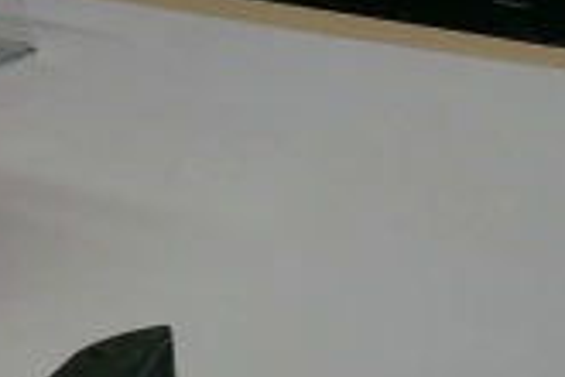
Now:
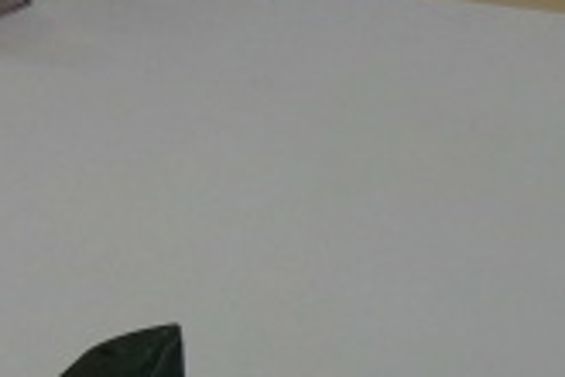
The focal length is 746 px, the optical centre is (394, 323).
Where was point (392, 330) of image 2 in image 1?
[377, 376]
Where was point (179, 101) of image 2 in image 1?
[177, 149]
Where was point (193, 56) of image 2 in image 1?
[191, 105]
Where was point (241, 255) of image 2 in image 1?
[235, 302]
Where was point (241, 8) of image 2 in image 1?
[237, 58]
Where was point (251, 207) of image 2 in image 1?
[245, 255]
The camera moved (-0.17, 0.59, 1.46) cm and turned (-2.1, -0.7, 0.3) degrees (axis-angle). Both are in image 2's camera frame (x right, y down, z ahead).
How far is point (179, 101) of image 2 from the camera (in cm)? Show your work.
Match in image 1: (177, 149)
Lens distortion: small
Corrected for the turn = (177, 149) rotated by (2.1, 0.7, -0.3) degrees = (184, 122)
Shift in y = 122 - 101 = 21 px
Pixels from centre = 122 - 323 = -201 px
Depth = (focal length * move down - pixels from centre * move ahead) / shift = (746 * 0.59 - (-201) * 1.46) / 21 = (440.14 - (-293.46)) / 21 = 733.6 / 21 = 34.9 cm
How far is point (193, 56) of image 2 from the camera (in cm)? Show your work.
Match in image 1: (191, 105)
Lens distortion: small
Corrected for the turn = (191, 105) rotated by (2.1, 0.7, -0.3) degrees = (197, 77)
Shift in y = 77 - 56 = 21 px
Pixels from centre = 77 - 323 = -246 px
Depth = (focal length * move down - pixels from centre * move ahead) / shift = (746 * 0.59 - (-246) * 1.46) / 21 = (440.14 - (-359.16)) / 21 = 799.3 / 21 = 38.1 cm
